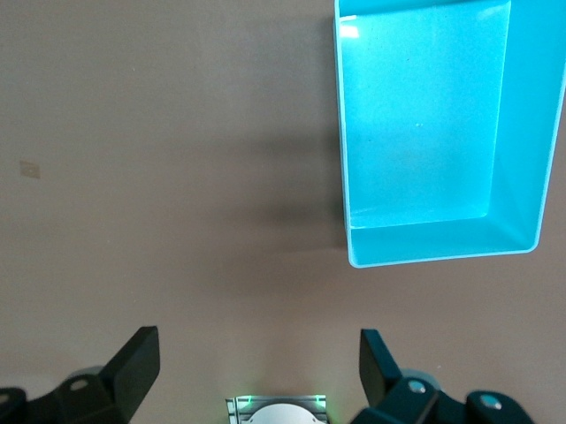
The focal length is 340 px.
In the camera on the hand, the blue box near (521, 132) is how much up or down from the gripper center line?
Up 13.1 centimeters
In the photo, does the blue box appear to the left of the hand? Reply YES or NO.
NO
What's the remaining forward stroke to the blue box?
Approximately 28.8 centimeters
